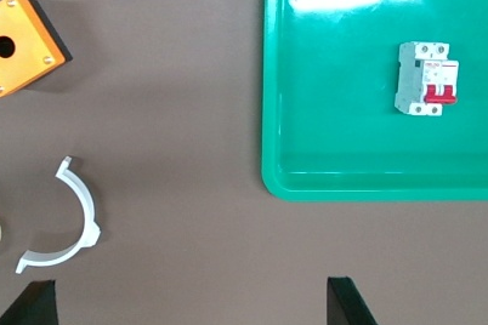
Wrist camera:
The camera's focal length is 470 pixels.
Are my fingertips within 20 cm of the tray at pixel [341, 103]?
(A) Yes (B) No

B

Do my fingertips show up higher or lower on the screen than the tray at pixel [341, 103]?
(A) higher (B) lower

B

